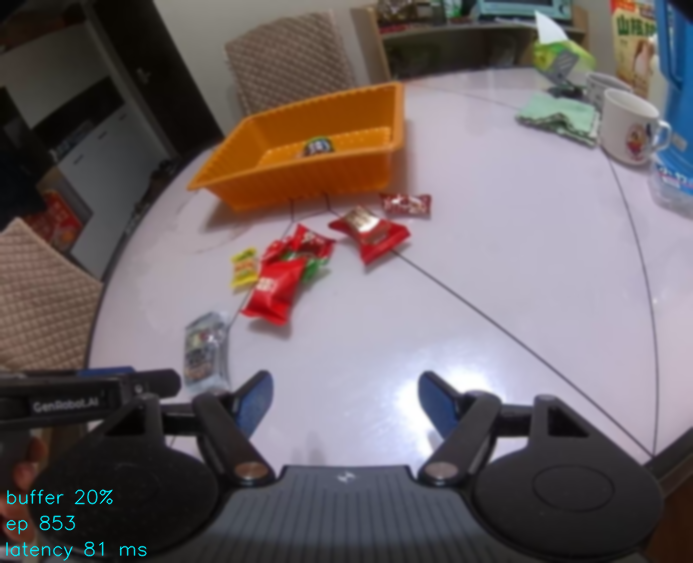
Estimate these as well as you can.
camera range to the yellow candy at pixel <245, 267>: 32.6 cm
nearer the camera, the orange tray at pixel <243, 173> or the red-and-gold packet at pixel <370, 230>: the red-and-gold packet
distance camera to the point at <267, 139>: 49.3 cm
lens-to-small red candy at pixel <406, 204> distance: 31.3 cm
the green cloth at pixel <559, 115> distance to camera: 32.3 cm
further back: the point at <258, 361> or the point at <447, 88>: the point at <447, 88>
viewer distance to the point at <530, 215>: 28.1 cm
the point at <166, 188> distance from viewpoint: 57.6 cm
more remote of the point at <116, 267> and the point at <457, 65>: the point at <457, 65>
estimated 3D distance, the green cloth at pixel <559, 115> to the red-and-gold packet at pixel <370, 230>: 34.0 cm
